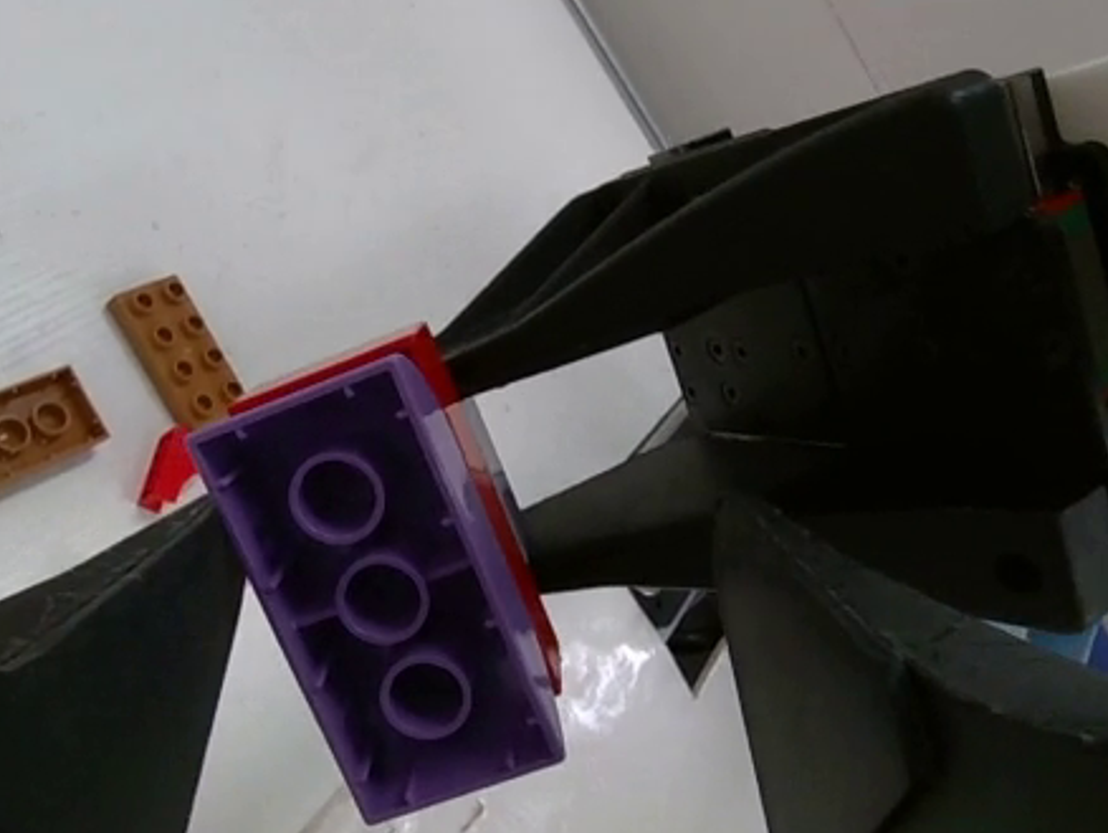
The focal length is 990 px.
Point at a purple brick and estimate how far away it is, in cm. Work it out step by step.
Location: (393, 593)
Edges: (313, 385), (470, 791)
Span in pixels = √((470 − 313)² + (791 − 385)²) = 435 px
True span ≈ 6.3 cm
Distance = focal length × true span ÷ span in pixels = 990 × 6.3 ÷ 435 = 14.3 cm
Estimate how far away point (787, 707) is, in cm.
11.2
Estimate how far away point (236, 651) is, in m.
0.393
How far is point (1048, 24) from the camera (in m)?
0.674
